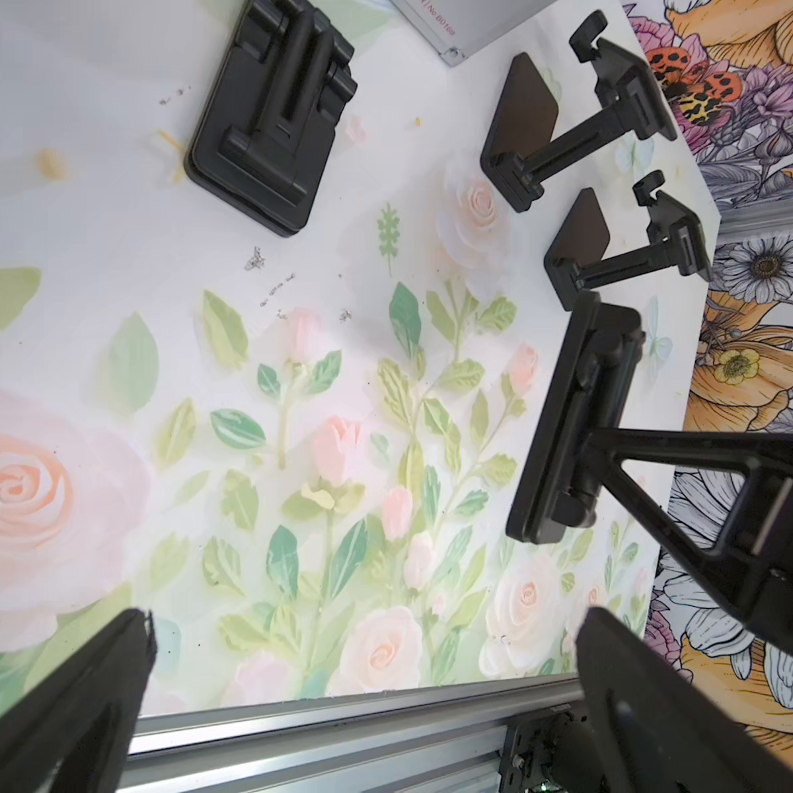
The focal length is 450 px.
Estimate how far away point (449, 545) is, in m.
0.39
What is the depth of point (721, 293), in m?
0.79
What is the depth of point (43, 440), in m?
0.21
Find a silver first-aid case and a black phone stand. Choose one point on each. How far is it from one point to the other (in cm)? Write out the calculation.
Silver first-aid case: pixel (459, 26), depth ≈ 31.4 cm
Black phone stand: pixel (283, 89), depth ≈ 23.9 cm
Gap across the image ≈ 14.1 cm
Depth gap = 31.4 - 23.9 = 7.5 cm
Distance = √(gap across the image² + depth gap²) = √(14.1² + 7.5²) = 16.0 cm
